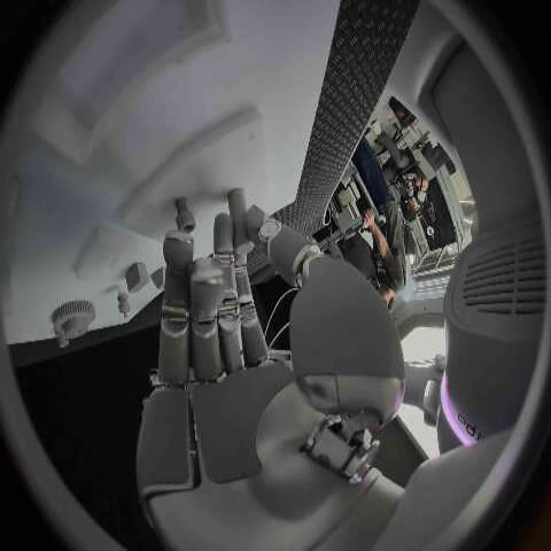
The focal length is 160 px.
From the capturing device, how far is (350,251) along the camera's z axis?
114.6 cm

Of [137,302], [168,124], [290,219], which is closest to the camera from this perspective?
[168,124]

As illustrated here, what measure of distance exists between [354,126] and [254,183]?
13.2cm

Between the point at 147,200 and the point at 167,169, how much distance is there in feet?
0.073

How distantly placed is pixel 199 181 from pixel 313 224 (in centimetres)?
41.8

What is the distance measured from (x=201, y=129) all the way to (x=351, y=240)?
1337 millimetres

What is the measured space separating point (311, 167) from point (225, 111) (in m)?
0.141

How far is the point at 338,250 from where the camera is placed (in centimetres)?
111.3

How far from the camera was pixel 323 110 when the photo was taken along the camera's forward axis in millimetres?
99

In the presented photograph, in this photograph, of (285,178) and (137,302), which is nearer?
(285,178)

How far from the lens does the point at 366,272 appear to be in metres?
1.111

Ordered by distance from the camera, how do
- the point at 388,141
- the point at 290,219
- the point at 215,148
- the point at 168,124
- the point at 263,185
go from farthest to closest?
1. the point at 388,141
2. the point at 290,219
3. the point at 263,185
4. the point at 215,148
5. the point at 168,124

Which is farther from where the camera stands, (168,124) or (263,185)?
(263,185)

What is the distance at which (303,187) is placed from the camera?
0.710ft

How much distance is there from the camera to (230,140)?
8.3 cm

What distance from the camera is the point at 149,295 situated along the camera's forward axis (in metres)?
0.216

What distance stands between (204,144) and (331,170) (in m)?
0.201

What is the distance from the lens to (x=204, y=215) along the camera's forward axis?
13.3cm

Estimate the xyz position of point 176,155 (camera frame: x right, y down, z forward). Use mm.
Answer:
(-55, -55, 69)

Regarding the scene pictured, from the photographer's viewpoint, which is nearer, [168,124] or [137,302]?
[168,124]

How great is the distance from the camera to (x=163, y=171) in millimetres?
71

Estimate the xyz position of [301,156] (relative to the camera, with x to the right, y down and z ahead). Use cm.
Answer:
(3.1, -9.7, 13.9)

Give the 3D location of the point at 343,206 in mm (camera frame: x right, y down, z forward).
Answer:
(604, -456, 1153)
